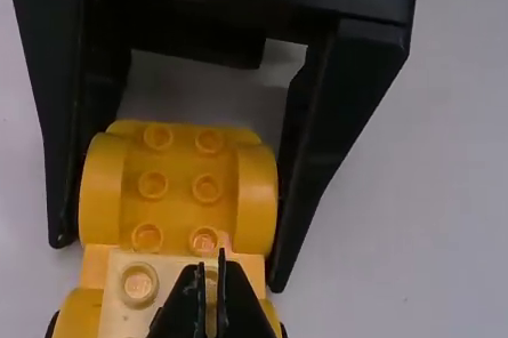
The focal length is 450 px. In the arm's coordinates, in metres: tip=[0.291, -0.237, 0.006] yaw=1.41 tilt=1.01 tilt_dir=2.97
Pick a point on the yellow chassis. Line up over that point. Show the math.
Yellow chassis: at (179, 210)
Where the gripper would land: (203, 322)
Error right in the image ≈ -0.006 m
Error up in the image ≈ 0.026 m
Image right, in the arm's axes = (cos(yaw), sin(yaw)) = (cos(1.41), sin(1.41)) = (0.160, 0.987)
Image up, in the arm's axes = (-sin(yaw), cos(yaw)) = (-0.987, 0.160)
Move = error right × image right + error up × image up = -0.006 × (0.160, 0.987) + 0.026 × (-0.987, 0.160) = (-0.027, -0.002) m
New position = tip + move = (0.291, -0.237) + (-0.027, -0.002) = (0.264, -0.239) m
Distance to move = √((-0.027)² + (-0.002)²) = 0.027 m
Lined up already (within 0.02 m)? 0.027 ≥ 0.02, so no
